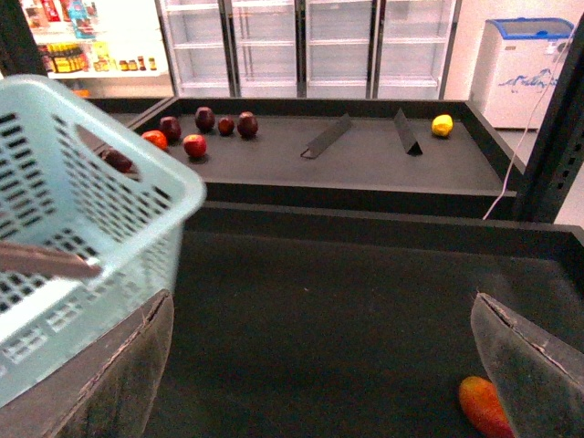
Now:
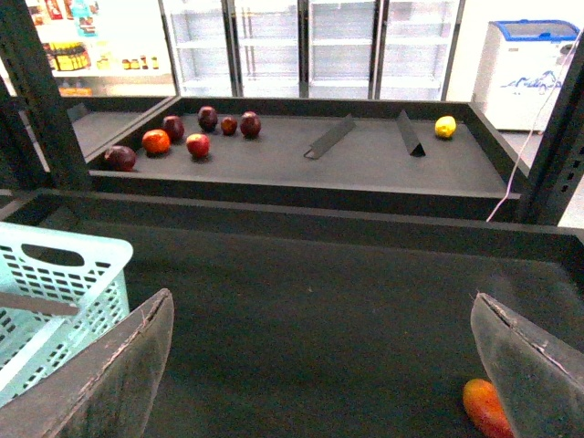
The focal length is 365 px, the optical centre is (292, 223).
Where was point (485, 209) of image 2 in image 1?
[482, 207]
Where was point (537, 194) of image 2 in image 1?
[533, 192]
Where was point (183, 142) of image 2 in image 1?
[180, 143]
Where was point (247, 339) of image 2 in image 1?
[245, 339]
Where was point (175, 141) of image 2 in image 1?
[172, 142]
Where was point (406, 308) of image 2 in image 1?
[403, 307]
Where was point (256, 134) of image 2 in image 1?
[254, 134]
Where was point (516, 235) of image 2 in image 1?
[512, 233]
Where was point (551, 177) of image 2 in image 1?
[547, 175]
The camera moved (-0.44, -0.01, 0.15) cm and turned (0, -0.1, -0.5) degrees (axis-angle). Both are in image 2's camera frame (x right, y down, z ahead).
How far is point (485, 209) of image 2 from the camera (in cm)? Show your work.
In image 1: (482, 207)
Lens distortion: small
Corrected for the turn = (482, 207) rotated by (0, 0.1, 0.5) degrees = (483, 209)
Disparity in x = 483 - 485 = -2 px, too small to triangulate
Depth ≈ 81.2 cm
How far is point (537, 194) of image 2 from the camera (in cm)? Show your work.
In image 1: (533, 192)
Lens distortion: small
Corrected for the turn = (533, 192) rotated by (0, 0.1, 0.5) degrees = (534, 194)
Disparity in x = 534 - 537 = -3 px, too small to triangulate
Depth ≈ 73.0 cm
